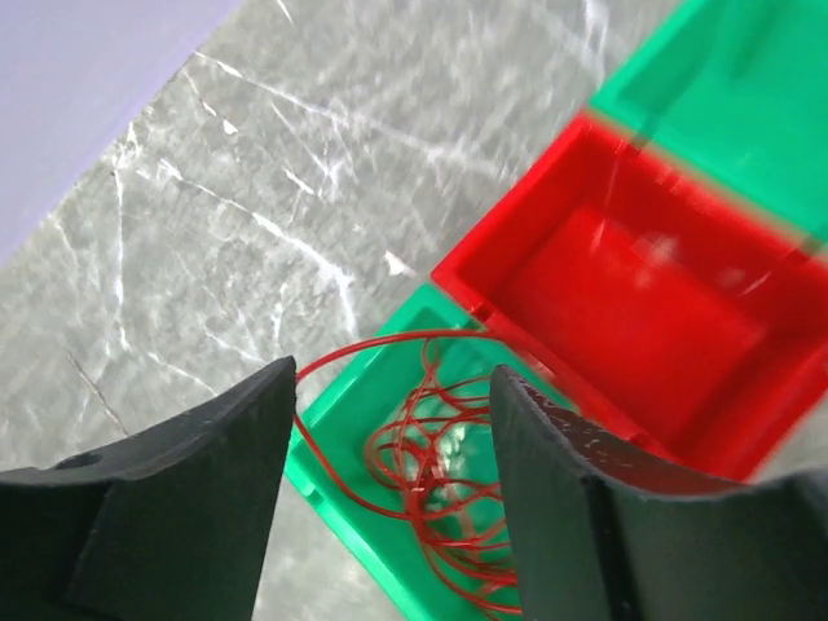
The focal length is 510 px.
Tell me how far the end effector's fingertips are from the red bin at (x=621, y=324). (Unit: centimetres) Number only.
20.2

